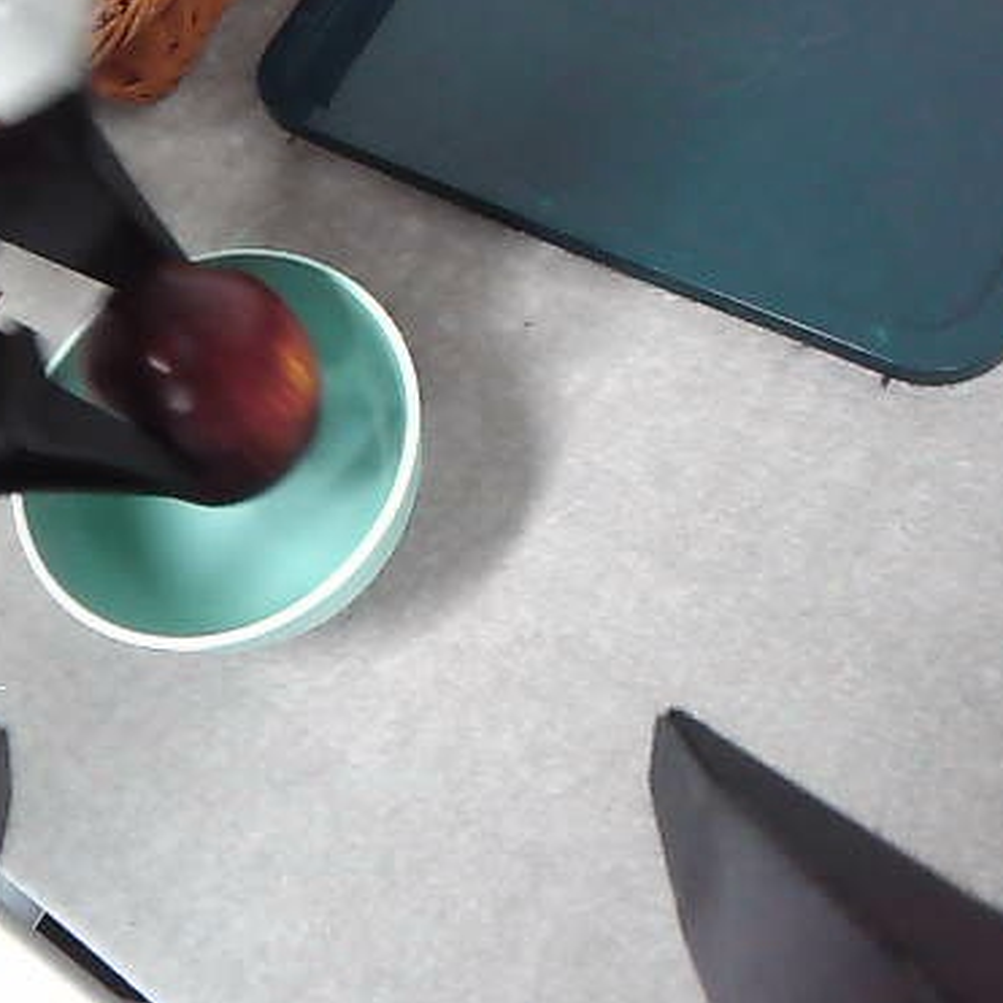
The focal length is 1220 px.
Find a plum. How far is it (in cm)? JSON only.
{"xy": [209, 379], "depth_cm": 28.5}
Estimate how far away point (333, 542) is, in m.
0.36
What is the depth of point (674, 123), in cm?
39.2
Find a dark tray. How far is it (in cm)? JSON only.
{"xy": [742, 74], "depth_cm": 39.1}
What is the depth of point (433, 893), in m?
0.33
